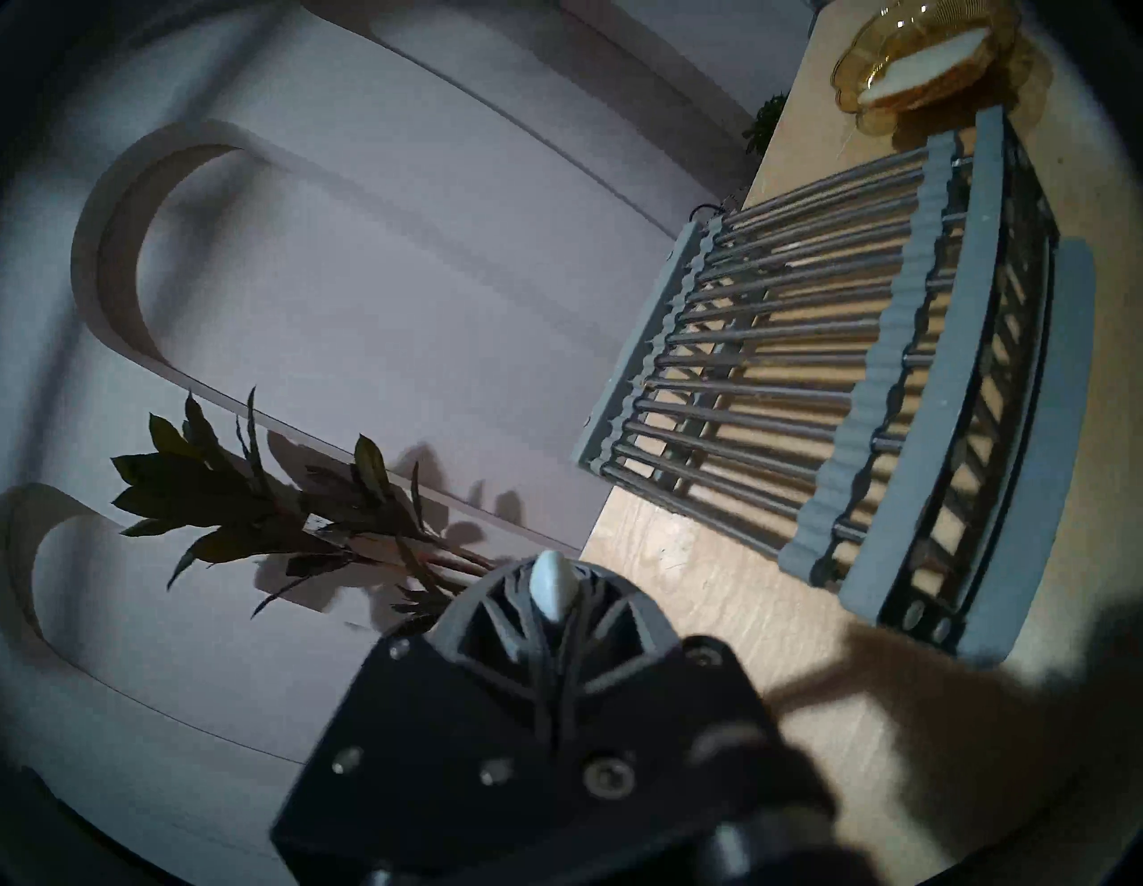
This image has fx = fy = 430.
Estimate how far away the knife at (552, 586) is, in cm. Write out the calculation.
Real size ≈ 1.2 cm
Edge pixels: (530, 577), (574, 596)
Apparent size = √((574 − 530)² + (596 − 577)²) = 48 px
Distance = focal length × real size ÷ apparent size = 430 × 1.2 ÷ 48 = 10.8 cm
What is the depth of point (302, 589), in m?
1.32
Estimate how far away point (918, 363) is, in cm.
13.6
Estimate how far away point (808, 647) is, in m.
0.20
